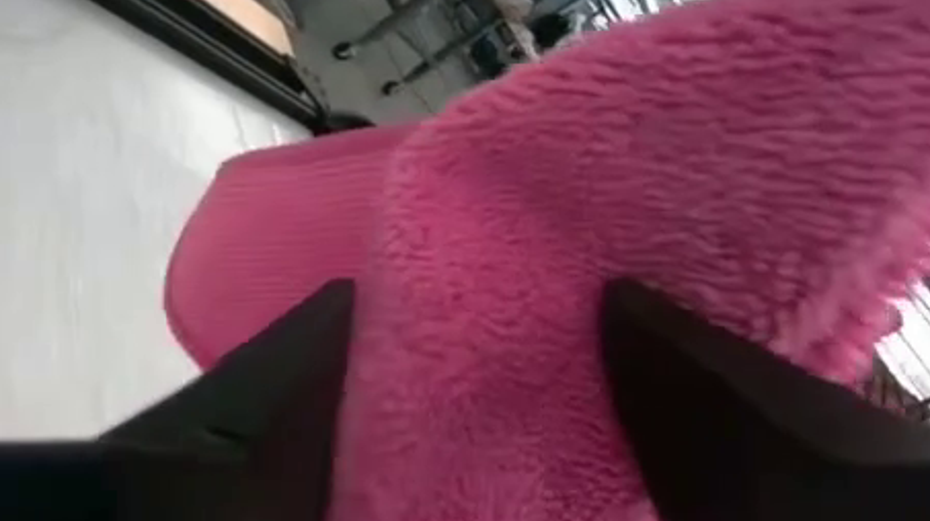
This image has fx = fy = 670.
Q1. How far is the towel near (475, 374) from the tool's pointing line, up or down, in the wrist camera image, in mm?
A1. Down: 5 mm

